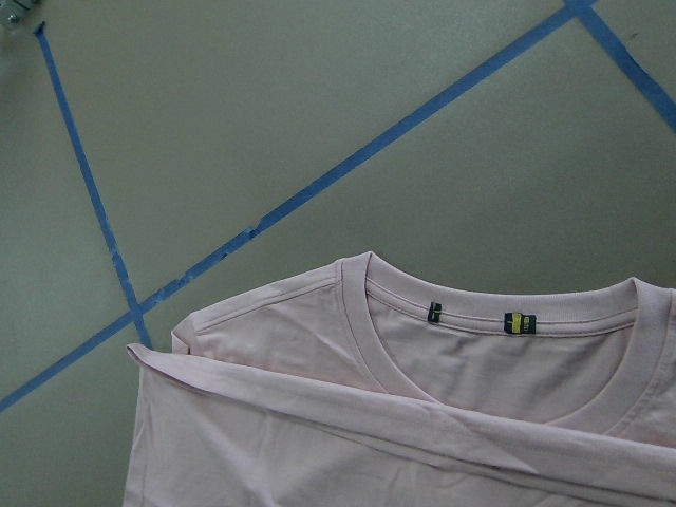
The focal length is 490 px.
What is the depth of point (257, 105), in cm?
39.1
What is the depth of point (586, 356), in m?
0.28
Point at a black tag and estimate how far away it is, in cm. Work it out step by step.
Pixel: (518, 322)
Edges: (504, 323), (534, 323)
Apparent size = 534 - 504 = 30 px
Actual size ≈ 1.7 cm
Distance = focal length · actual size / apparent size = 490 · 1.7 / 30 = 27.8 cm
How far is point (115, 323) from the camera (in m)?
0.41
